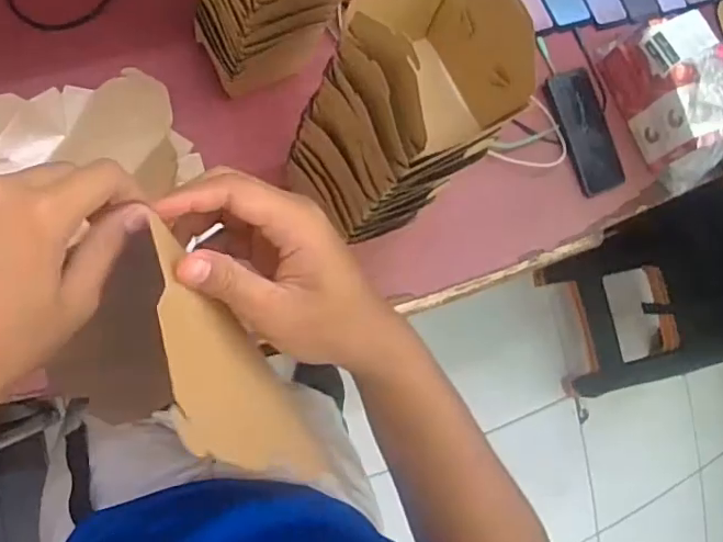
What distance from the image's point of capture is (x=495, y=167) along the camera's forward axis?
803 millimetres

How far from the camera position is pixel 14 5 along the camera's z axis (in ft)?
2.232

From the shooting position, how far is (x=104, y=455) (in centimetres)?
52.3

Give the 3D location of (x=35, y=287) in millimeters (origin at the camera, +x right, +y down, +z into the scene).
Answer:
(-130, 9, 249)

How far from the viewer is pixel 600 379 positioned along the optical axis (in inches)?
63.63

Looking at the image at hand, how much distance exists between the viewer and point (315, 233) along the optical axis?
32.6 cm

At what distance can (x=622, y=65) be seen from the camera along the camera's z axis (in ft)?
2.796

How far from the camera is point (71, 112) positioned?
26.38 inches

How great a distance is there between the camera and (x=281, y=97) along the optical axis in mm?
741

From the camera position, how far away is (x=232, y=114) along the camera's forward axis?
28.90 inches
